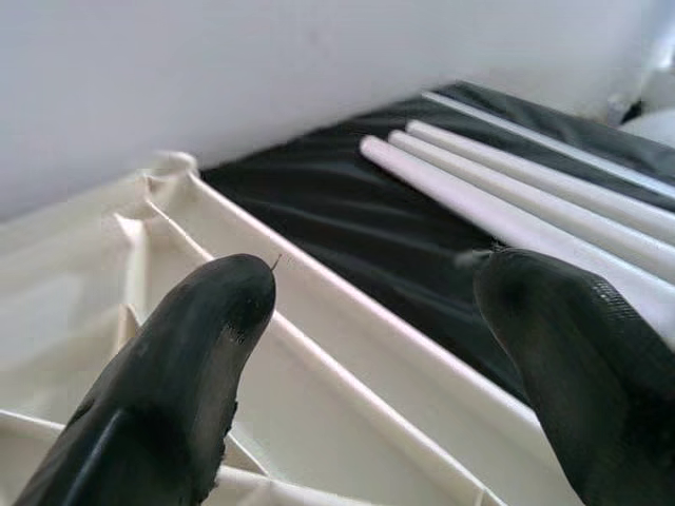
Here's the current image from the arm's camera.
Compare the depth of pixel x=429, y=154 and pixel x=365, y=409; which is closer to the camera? Pixel x=365, y=409
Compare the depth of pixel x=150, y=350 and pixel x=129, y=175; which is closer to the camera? Pixel x=150, y=350
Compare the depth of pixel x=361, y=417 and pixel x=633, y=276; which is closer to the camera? Pixel x=361, y=417
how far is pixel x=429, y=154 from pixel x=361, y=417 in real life 34.5 cm
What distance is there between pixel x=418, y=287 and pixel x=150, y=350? 31.9 cm
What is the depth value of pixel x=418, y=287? 36.7 cm
